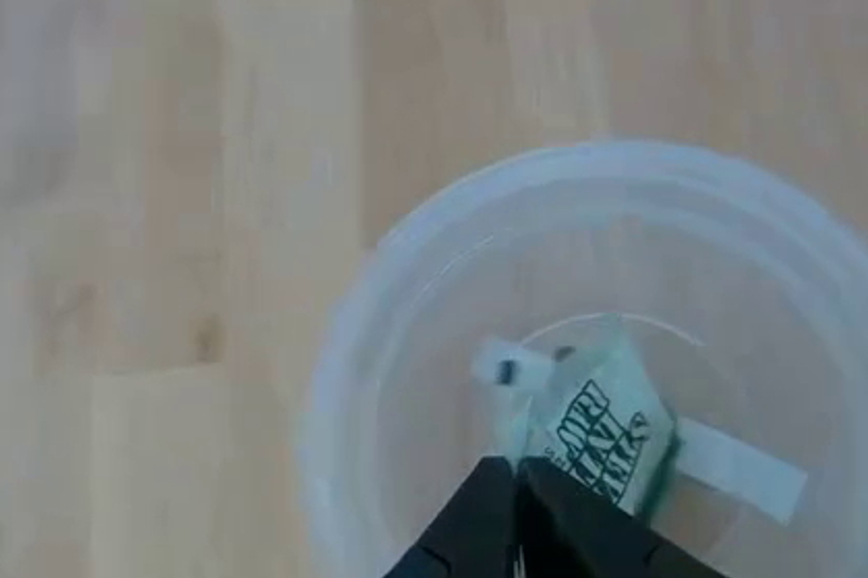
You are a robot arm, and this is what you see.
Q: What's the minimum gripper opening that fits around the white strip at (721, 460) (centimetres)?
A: 1.2 centimetres
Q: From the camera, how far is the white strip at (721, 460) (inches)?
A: 6.3 inches
